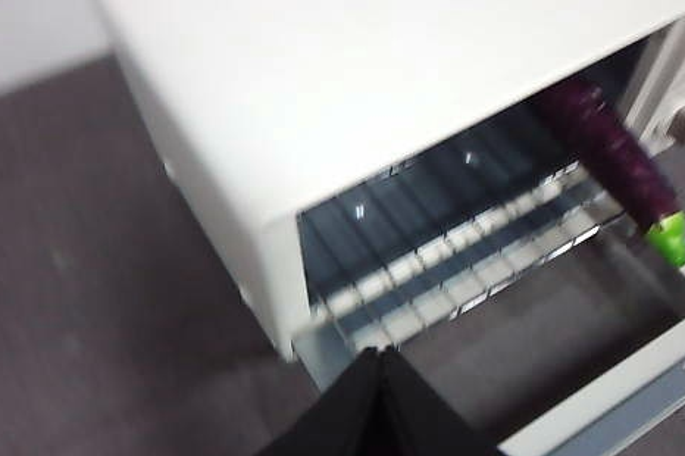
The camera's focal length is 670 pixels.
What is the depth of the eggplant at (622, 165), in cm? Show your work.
Real span ≈ 3.4 cm
Endpoints: (601, 185), (642, 149)
Span in the image = √((642 - 601)² + (185 - 149)²) = 55 px
Distance from the camera = focal length × real span / span in the image = 670 × 3.4 / 55 = 41.4 cm
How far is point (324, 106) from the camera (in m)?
0.328
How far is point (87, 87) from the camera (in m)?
0.611
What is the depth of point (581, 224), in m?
0.495
